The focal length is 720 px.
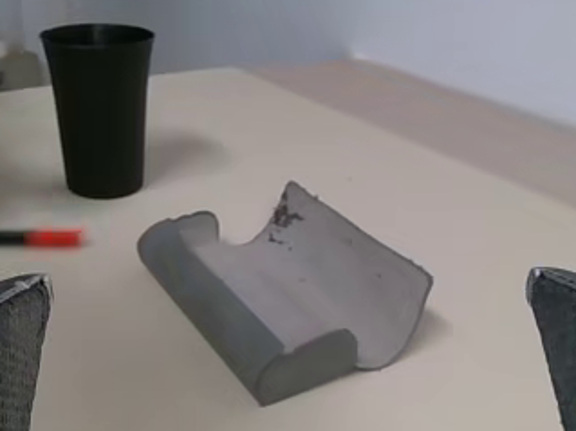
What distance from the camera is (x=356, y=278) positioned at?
0.41m

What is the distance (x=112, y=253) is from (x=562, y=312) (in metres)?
0.39

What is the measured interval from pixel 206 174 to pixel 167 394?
0.28 metres

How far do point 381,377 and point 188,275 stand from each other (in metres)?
0.12

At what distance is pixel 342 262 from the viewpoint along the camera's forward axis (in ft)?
1.39

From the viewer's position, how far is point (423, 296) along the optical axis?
369 millimetres

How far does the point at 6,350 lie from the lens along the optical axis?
8.0 cm

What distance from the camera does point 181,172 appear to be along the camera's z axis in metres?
0.58

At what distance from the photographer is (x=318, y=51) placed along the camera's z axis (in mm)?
1019

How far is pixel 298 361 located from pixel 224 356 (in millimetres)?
43

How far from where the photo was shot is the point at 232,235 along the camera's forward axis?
1.596 ft

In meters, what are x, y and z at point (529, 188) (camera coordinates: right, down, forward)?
(0.197, -0.021, 0.605)

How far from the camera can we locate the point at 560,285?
0.10 meters

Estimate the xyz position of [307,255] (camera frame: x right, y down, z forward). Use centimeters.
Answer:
(1.2, 2.5, 44.7)

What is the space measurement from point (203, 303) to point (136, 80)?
20.4cm

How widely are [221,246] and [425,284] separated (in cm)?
15.1

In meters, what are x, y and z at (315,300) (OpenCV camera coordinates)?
(0.016, 0.050, 0.418)

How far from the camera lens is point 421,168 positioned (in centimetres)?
62.9
